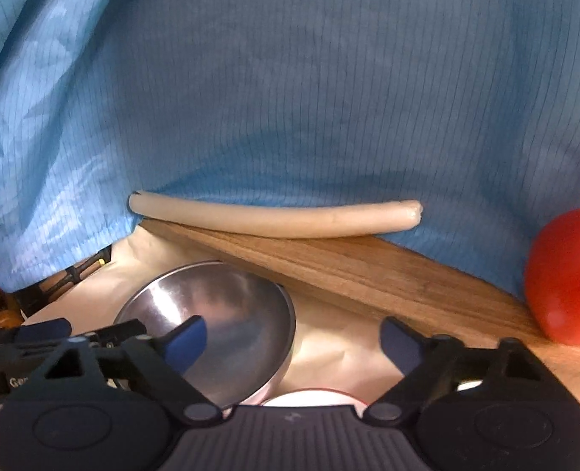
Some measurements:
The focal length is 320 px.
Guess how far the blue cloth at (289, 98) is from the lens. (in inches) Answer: 7.5 in.
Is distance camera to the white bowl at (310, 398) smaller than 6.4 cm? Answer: Nope.
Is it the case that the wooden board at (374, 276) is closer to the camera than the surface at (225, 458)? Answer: Nope.
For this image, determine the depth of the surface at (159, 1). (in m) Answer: 0.161 m.
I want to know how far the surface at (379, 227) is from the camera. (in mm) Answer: 193 mm.
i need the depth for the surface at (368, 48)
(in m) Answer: 0.153 m.
